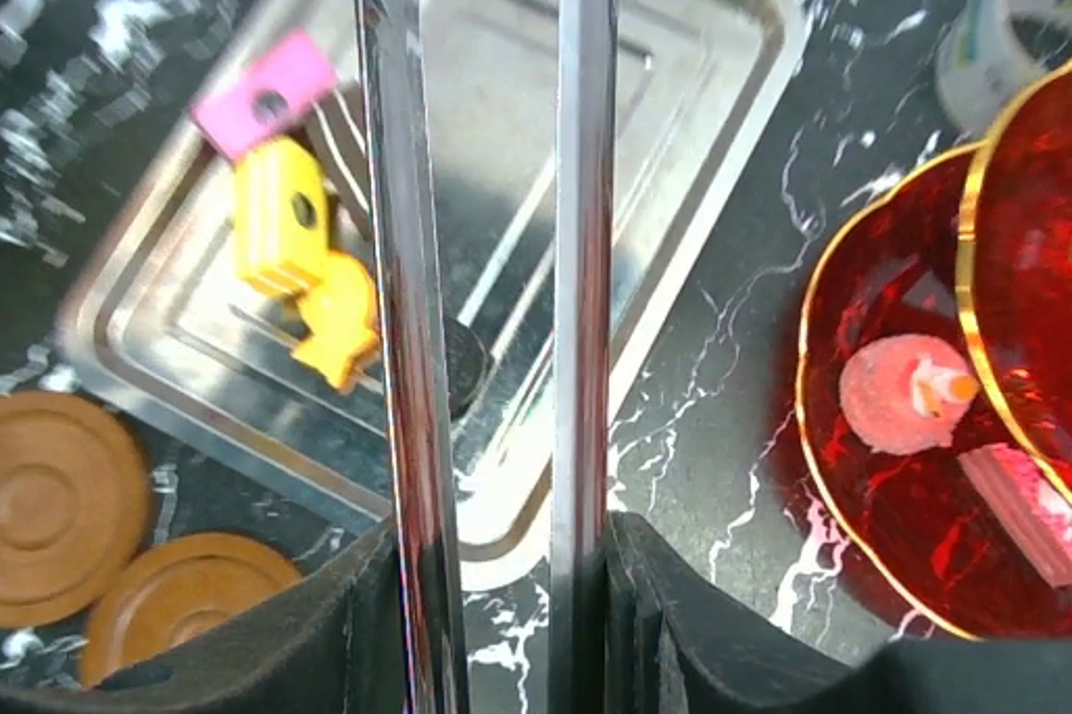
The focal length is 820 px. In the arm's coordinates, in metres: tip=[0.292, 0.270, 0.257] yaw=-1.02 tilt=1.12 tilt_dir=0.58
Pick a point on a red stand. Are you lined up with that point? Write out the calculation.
Red stand: pixel (881, 506)
Where the gripper would land if lowered straight down: (550, 589)
Offset right in the picture ≈ 0.154 m
Offset up in the picture ≈ 0.037 m
Picture right, in the arm's axes = (cos(yaw), sin(yaw)) = (cos(-1.02), sin(-1.02)) = (0.523, -0.852)
Picture up, in the arm's axes = (-sin(yaw), cos(yaw)) = (0.852, 0.523)
Move = offset right × picture right + offset up × picture up = 0.154 × (0.523, -0.852) + 0.037 × (0.852, 0.523) = (0.112, -0.112) m
New position = tip + move = (0.292, 0.270) + (0.112, -0.112) = (0.404, 0.158) m
Distance to move = √(0.112² + (-0.112)²) = 0.158 m
Lined up (within 0.02 m)? 0.158 ≥ 0.02, so no
